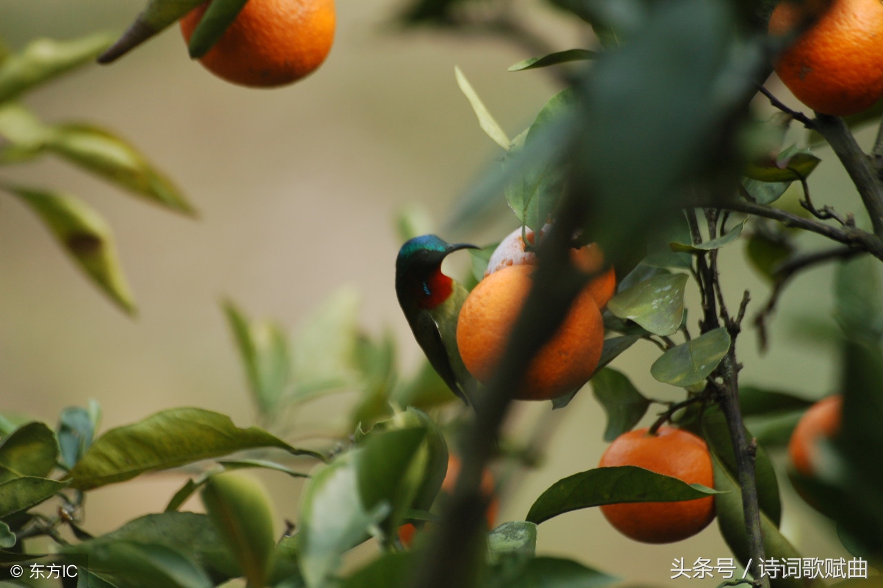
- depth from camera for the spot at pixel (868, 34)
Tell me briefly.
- Looking through the camera, the spot at pixel (868, 34) is about 39.1 cm away.
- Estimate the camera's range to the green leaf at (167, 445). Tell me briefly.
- The distance between the lens and the green leaf at (167, 445) is 43.3 cm.
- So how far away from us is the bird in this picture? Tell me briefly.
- The bird appears at a camera distance of 55.7 cm.
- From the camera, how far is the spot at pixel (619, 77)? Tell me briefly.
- In camera coordinates, the spot at pixel (619, 77) has a depth of 25.0 cm.
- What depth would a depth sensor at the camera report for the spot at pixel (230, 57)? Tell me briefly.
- The depth of the spot at pixel (230, 57) is 44.6 cm.
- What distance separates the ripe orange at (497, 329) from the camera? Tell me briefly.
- The range from the camera to the ripe orange at (497, 329) is 39.5 cm.
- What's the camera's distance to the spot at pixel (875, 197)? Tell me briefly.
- The spot at pixel (875, 197) sits 39.4 cm from the camera.
